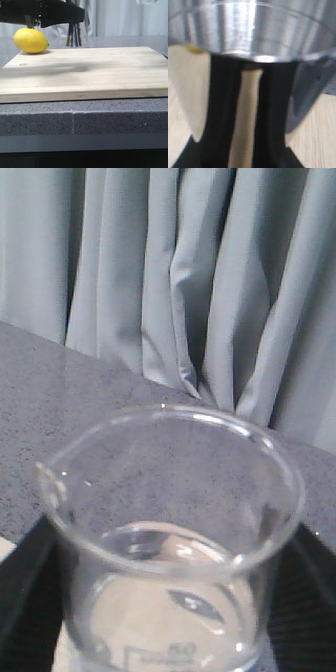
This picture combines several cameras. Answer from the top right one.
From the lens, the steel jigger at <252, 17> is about 11.6cm away.
